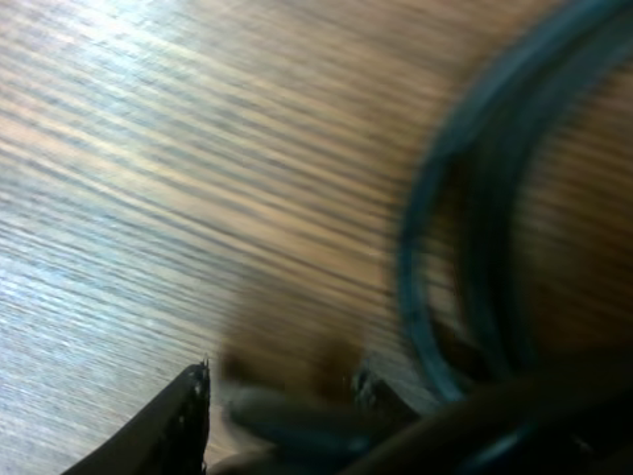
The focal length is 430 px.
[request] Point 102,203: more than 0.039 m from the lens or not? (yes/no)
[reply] yes
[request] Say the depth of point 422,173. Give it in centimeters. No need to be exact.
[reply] around 9 cm
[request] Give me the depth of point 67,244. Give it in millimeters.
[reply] around 94 mm
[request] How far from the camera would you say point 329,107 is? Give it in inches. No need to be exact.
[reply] around 3 in
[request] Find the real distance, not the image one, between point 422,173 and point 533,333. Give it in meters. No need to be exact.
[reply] around 0.04 m
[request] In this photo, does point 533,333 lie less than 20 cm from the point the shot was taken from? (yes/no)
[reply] yes
